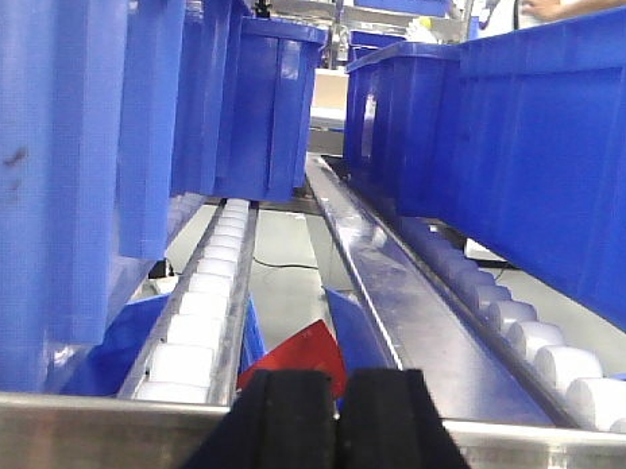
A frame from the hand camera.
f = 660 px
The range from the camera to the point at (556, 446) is 19.9 cm.
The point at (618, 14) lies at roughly 34.4 cm from the camera.
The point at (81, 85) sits 21.0 cm from the camera.
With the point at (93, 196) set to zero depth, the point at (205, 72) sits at 27.7 cm.
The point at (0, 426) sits 18.8 cm from the camera.
